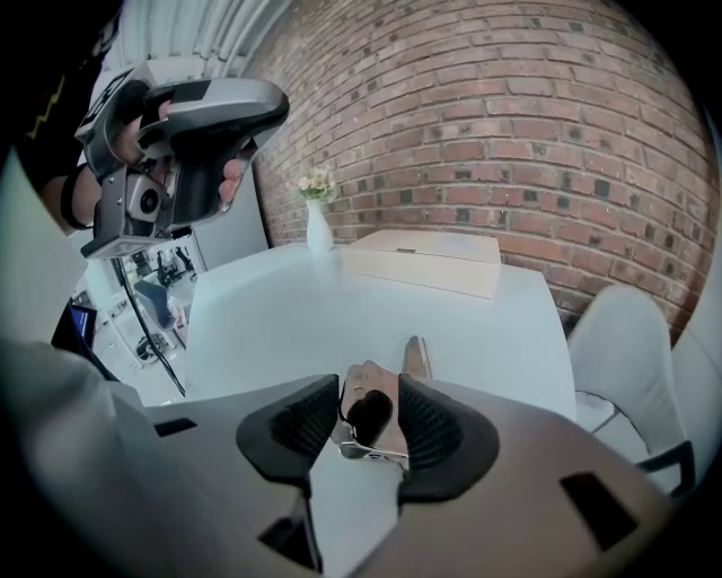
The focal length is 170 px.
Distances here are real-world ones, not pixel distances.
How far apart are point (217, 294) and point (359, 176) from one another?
64.4 centimetres

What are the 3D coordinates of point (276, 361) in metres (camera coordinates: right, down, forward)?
(-0.110, 0.091, 0.193)

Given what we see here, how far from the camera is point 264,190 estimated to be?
113.6 cm

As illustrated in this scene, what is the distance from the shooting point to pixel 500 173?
1.022 ft

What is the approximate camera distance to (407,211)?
531mm

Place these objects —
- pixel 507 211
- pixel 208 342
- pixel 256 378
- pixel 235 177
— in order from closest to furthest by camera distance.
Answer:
pixel 235 177 < pixel 256 378 < pixel 208 342 < pixel 507 211

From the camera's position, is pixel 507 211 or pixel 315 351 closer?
pixel 315 351

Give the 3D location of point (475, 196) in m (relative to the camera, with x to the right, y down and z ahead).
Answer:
(0.301, -0.252, 0.380)

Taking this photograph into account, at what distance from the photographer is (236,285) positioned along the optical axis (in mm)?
470

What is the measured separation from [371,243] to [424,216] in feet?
0.773

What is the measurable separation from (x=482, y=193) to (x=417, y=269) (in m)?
0.311

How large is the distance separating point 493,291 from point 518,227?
0.267 meters

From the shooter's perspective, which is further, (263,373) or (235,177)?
(263,373)

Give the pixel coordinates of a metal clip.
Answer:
(357,450)

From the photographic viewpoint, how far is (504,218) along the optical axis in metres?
0.353

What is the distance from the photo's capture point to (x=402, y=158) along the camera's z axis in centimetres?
45.8

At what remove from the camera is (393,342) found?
20.5 centimetres

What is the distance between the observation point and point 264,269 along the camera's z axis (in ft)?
1.917
